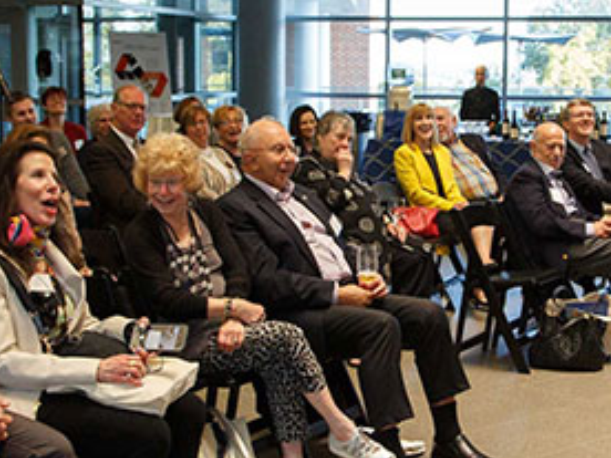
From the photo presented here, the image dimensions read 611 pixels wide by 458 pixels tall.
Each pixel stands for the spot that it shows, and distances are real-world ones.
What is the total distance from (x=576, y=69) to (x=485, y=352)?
466 inches

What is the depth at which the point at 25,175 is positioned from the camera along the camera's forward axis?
3.57 m

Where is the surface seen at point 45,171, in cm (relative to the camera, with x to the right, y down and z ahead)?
(-78, -18, 361)

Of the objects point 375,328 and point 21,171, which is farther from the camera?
point 375,328

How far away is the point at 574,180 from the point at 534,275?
3.17 feet

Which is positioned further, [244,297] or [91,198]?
[91,198]

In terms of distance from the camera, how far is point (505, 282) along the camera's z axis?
610cm

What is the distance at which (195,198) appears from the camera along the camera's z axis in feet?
14.7

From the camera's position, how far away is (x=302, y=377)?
13.5 ft

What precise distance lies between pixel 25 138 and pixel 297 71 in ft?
50.2

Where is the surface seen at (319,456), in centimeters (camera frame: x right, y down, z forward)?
(6, 93, 475)

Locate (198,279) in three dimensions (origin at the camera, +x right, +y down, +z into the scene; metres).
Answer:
(-0.38, 0.18, 4.27)

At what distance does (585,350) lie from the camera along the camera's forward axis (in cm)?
611

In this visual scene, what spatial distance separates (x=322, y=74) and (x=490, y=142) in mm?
9592

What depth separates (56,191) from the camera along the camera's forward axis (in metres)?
3.62

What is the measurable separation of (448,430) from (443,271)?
205 inches

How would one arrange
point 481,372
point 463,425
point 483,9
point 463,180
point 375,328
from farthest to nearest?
point 483,9 > point 463,180 > point 481,372 > point 463,425 > point 375,328

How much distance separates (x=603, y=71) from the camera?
17.4 m

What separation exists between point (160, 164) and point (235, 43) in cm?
1410

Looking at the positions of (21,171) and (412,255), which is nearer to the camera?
(21,171)

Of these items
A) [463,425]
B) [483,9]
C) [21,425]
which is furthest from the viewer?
[483,9]

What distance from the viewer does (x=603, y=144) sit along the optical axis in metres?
7.74

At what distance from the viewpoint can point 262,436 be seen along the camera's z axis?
4921mm
